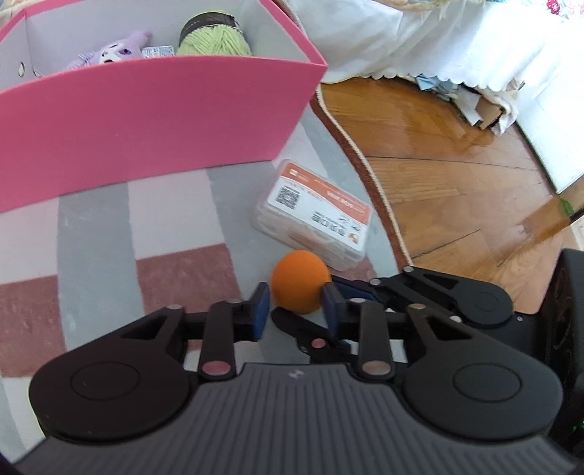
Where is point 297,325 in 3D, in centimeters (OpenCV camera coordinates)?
(0.2, 5.7, 15.1)

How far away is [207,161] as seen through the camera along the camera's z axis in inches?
8.26

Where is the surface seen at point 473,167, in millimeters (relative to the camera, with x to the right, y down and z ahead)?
(368, -121, 466)

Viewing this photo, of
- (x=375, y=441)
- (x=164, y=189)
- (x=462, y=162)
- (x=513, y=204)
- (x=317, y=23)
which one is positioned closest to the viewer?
(x=375, y=441)

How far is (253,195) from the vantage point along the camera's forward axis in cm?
22.3

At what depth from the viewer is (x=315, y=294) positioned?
151 mm

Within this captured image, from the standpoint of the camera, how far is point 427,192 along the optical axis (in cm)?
34.0

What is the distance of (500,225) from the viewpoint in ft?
1.326

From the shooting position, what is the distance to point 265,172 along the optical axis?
23.9 cm

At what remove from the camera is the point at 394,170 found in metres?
0.329

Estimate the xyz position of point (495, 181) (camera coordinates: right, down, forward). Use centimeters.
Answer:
(45.9, -10.1, 49.4)

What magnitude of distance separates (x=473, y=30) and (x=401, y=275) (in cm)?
53.9

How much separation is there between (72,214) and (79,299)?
6.6 centimetres

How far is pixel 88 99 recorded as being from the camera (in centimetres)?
10.6

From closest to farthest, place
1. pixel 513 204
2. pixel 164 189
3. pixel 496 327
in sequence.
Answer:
1. pixel 496 327
2. pixel 164 189
3. pixel 513 204

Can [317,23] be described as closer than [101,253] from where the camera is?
No

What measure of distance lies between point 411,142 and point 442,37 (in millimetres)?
271

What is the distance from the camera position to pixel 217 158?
212 mm

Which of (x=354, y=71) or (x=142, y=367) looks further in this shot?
(x=354, y=71)

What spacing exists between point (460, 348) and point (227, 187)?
0.650 feet

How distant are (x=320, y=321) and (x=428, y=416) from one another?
5.90 inches

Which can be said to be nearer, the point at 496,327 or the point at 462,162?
the point at 496,327

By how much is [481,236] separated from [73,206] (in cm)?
49.8
